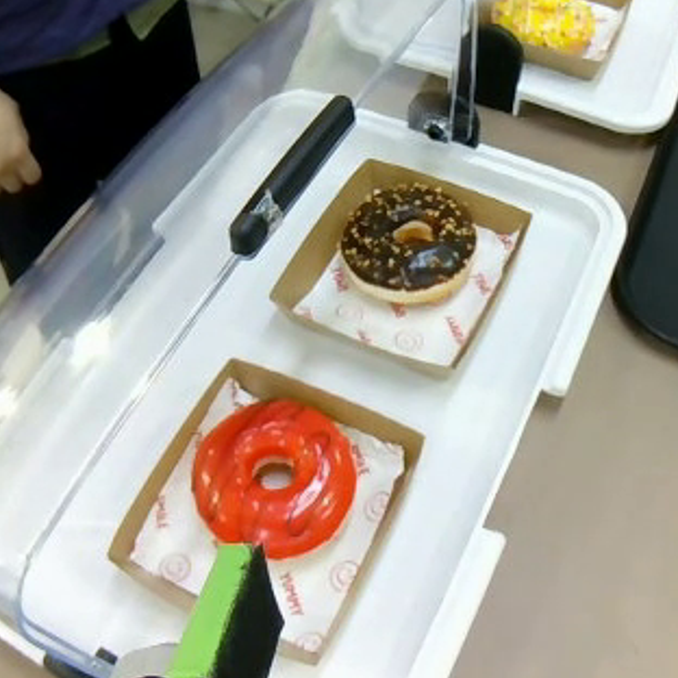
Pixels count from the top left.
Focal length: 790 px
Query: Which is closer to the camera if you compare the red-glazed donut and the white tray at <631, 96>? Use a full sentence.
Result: Depth-wise, of the red-glazed donut and the white tray at <631, 96>, the nearer is the red-glazed donut.
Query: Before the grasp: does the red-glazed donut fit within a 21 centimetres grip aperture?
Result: yes
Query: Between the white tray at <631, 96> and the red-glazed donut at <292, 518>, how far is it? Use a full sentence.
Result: A straight line from the red-glazed donut at <292, 518> to the white tray at <631, 96> would be 46.9 centimetres long.
